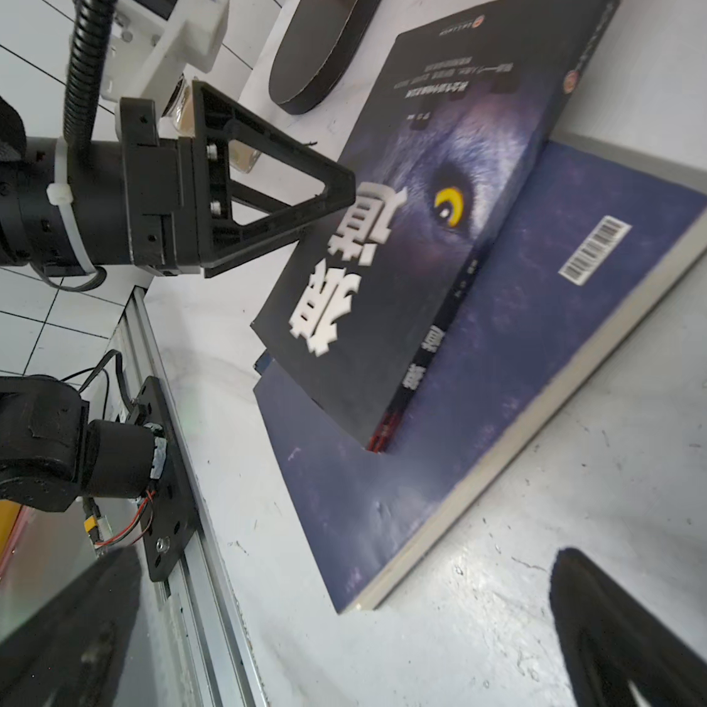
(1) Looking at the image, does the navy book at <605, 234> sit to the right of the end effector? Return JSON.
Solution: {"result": true}
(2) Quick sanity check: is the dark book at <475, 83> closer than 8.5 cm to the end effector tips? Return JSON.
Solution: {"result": false}
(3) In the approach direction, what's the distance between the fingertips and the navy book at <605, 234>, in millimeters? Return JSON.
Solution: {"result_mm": 87}
